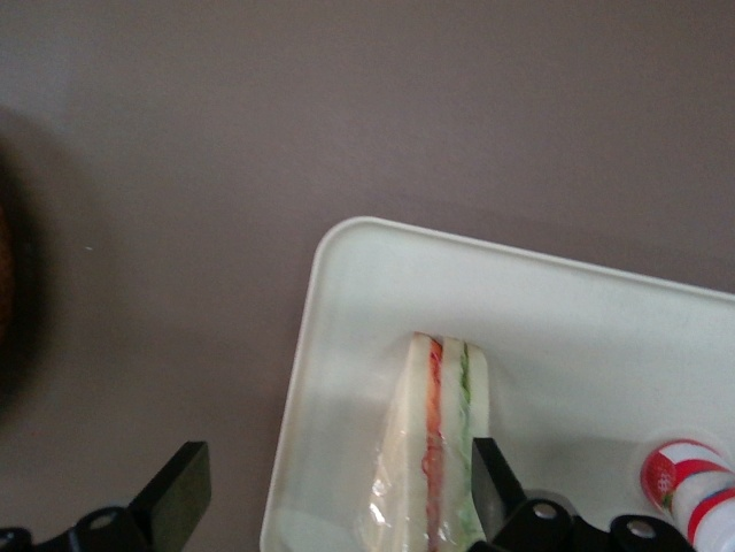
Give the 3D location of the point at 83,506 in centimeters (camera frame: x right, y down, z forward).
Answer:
(-22.2, 17.3, 34.3)

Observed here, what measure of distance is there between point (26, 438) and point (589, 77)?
47.3 cm

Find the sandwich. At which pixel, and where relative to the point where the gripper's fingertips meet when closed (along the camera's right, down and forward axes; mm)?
(438, 459), offset (47, 40, 70)

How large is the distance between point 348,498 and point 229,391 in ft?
0.368

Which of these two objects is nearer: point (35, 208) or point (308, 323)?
point (308, 323)

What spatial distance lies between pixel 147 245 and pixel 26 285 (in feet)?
0.339

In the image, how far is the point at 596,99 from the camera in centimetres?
26.5

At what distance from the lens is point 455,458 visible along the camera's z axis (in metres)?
0.237

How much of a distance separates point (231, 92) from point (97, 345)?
207 mm

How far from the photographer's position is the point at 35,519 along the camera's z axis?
13.77 inches

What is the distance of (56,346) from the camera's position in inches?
13.06

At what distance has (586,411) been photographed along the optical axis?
0.920 feet

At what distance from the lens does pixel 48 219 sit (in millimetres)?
324

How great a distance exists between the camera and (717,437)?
0.271 meters

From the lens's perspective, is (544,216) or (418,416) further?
(544,216)

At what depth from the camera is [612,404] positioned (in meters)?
0.278

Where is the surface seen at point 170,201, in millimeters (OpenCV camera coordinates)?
(-140, -56, 310)
